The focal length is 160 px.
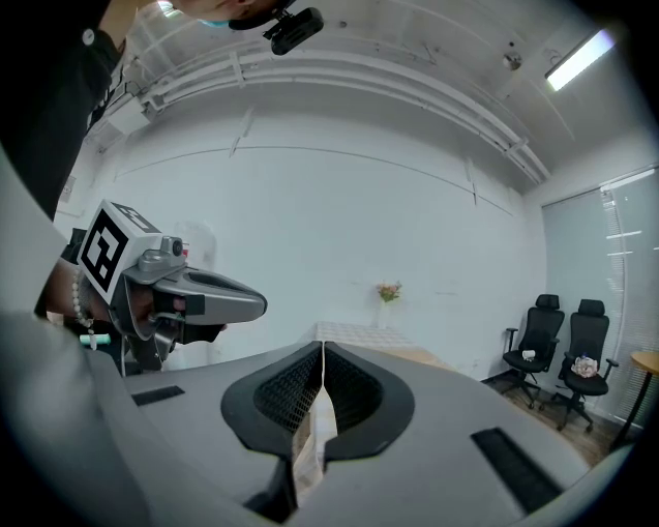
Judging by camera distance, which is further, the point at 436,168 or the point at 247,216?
the point at 436,168

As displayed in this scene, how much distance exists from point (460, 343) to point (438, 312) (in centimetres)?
46.0

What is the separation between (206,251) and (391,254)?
4.538ft

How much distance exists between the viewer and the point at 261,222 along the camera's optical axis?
3.504ft

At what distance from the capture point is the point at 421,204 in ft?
3.726

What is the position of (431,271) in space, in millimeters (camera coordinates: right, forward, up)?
(818, 1117, -68)

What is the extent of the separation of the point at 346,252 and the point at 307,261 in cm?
27.7

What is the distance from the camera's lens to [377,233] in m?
1.109

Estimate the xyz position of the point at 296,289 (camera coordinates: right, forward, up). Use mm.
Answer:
(-231, 1069, -181)

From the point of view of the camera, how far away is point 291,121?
44.32 inches

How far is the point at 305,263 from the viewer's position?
3.535ft

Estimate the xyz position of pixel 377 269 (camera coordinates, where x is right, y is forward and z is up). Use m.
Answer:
(0.344, 1.101, -0.046)

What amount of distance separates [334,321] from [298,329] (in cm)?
26.6

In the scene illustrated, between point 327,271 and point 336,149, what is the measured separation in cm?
100.6

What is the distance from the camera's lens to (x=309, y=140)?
3.663ft

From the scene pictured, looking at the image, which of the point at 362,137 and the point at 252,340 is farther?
the point at 362,137

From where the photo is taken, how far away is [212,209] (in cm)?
104.8

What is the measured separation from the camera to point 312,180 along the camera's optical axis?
109.8cm

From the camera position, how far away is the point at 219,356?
0.998 m

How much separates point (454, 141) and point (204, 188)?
8.609ft
